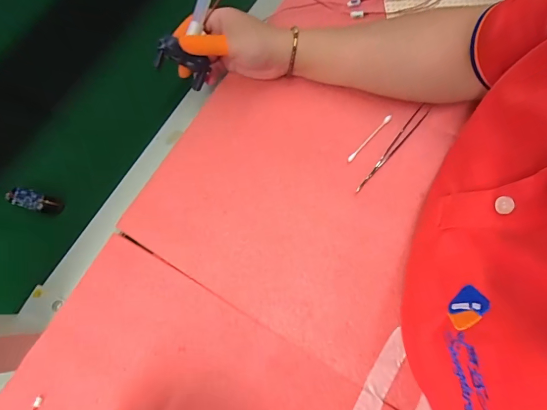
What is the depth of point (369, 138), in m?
0.35
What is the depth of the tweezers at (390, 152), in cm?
34.9
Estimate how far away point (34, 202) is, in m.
0.35
